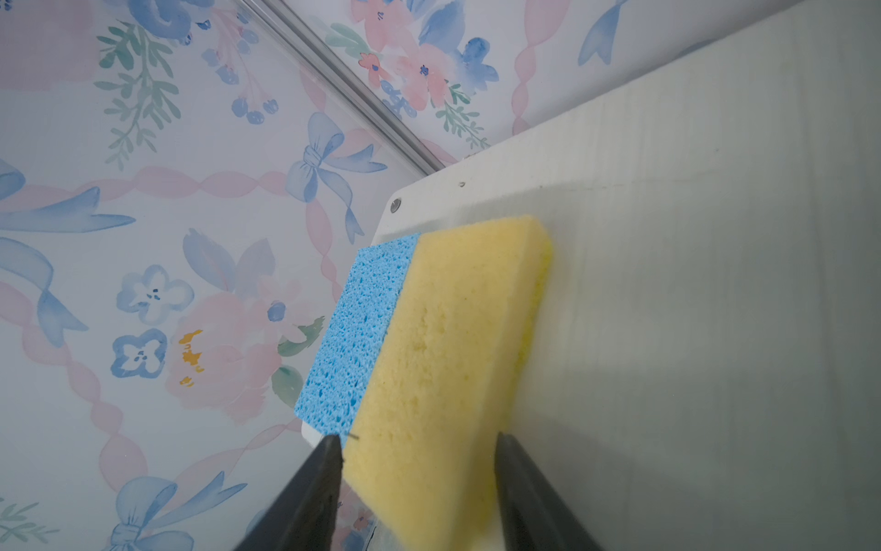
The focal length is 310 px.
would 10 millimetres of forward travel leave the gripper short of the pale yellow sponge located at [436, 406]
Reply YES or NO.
YES.
